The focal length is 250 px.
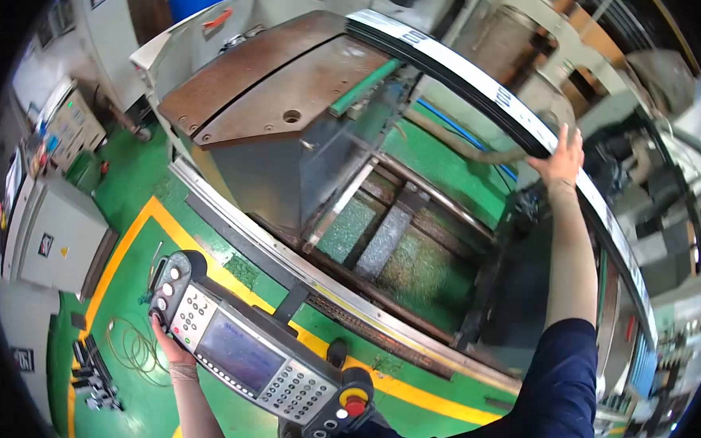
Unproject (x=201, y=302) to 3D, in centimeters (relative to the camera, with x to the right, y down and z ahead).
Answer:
(-31.5, 17.4, 42.3)

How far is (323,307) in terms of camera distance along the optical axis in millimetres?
1145

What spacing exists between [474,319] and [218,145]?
1.18 m

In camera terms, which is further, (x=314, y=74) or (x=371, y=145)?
(x=371, y=145)

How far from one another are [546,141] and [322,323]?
1395 mm

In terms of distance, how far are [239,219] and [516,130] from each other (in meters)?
1.01

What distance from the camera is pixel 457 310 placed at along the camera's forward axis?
4.664ft

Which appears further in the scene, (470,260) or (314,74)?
(470,260)

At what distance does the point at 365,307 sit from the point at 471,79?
2.805 feet

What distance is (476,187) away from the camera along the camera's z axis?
1.90m

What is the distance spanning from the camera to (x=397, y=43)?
0.44 metres

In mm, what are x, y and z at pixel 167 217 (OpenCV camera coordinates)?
(-1292, -15, 1374)

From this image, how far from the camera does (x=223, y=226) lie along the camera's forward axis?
1.24 meters

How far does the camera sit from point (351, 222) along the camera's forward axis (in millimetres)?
1603

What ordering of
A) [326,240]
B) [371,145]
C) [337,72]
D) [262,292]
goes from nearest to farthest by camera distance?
[337,72] → [371,145] → [262,292] → [326,240]

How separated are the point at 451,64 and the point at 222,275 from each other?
149.5 cm

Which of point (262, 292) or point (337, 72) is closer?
point (337, 72)

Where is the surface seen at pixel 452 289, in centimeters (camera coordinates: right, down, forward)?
(70.0, 48.7, 152.9)

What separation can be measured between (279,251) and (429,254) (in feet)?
3.51

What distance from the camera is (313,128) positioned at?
0.39 m

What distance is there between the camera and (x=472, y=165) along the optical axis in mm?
2052

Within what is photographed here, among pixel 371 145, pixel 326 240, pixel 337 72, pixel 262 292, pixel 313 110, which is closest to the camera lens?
pixel 313 110

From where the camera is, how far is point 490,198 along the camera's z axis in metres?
1.83
